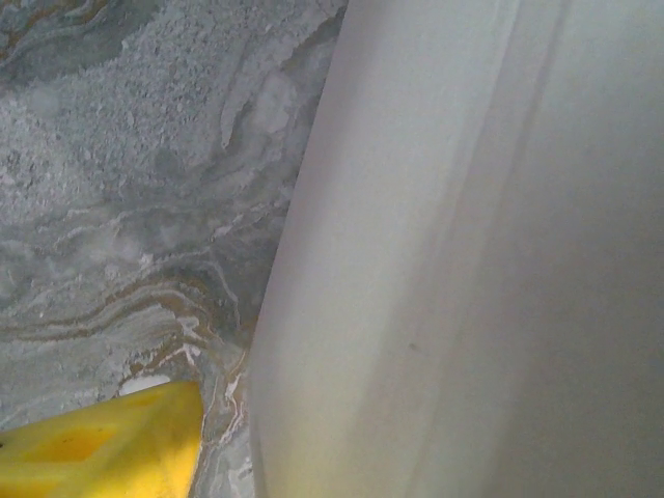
Operator: Compute the depth of the spot at pixel (x=288, y=278) in camera coordinates.
Robot: roughly 16.8 cm
Operator: Give me the range from the camera to the spot at pixel (x=51, y=333).
Robot: roughly 16.8 cm
Operator: Depth reading at the spot at pixel (x=211, y=147)?
Robot: roughly 16.7 cm
Operator: Can you tell if the spot at pixel (x=197, y=266) is more than 40 cm away from the camera? Write 1 for yes and 0 for no.
Robot: 0
Operator: How far back from the lens is the spot at pixel (x=270, y=187)?
Robot: roughly 16.8 cm
Operator: How far does the spot at pixel (x=22, y=167) lie from the point of view of this shot?
Robot: roughly 16.4 cm
